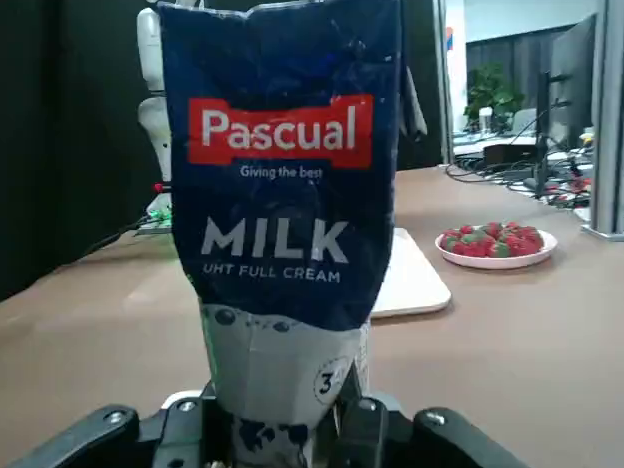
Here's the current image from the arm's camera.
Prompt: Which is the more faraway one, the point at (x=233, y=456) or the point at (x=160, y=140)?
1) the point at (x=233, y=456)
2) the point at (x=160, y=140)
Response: 2

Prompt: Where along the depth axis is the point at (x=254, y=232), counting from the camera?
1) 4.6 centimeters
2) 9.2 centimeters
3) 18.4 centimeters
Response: 2

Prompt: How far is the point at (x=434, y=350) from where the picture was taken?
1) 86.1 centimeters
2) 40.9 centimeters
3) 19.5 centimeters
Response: 2

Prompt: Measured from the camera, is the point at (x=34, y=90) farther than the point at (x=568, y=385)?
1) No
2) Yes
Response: 2

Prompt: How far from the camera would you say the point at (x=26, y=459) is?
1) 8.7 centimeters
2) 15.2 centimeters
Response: 1

